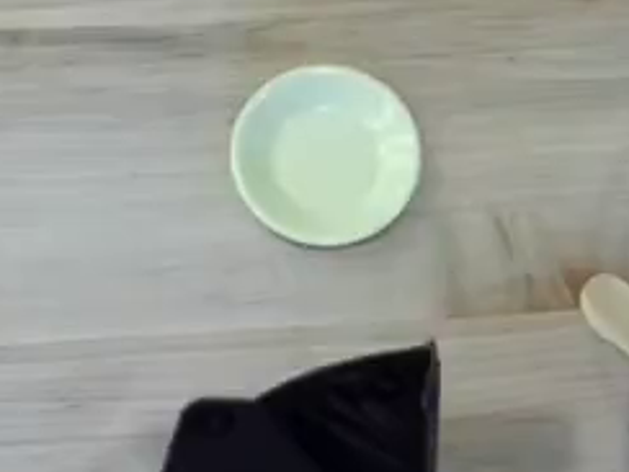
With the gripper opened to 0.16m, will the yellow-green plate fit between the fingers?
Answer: Yes.
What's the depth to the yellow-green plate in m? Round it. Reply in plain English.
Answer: Maybe 0.40m.
